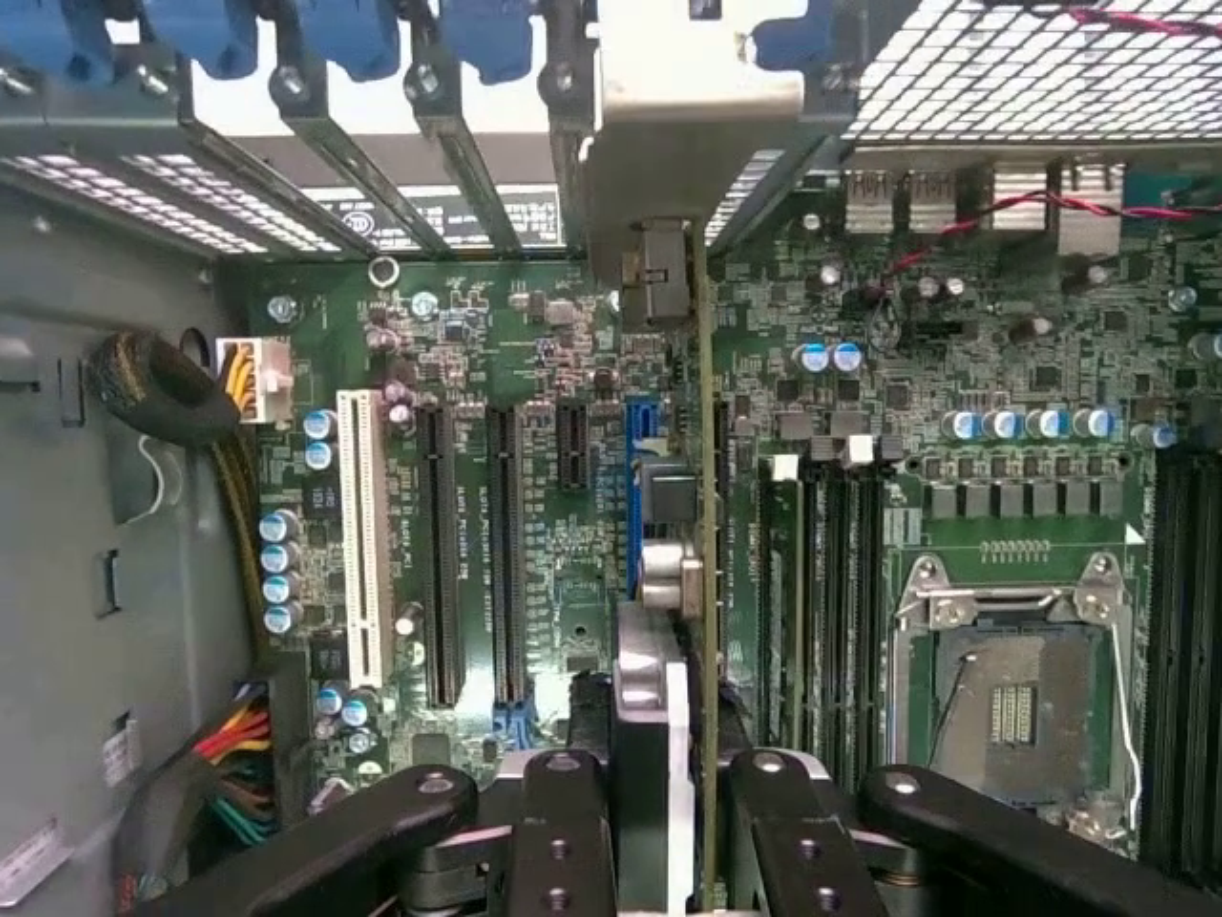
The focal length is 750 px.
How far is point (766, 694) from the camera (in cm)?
23.0
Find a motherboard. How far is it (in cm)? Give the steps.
Pixel: (940, 434)
Edge pixels: (261, 455), (1153, 529)
Apparent span = sqrt((1153 - 261)^2 + (529 - 455)^2) = 895 px
True span ≈ 27.4 cm
Depth = focal length * true span / apparent span = 750 * 27.4 / 895 = 23.0 cm
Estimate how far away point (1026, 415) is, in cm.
22.7
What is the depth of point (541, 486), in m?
0.226
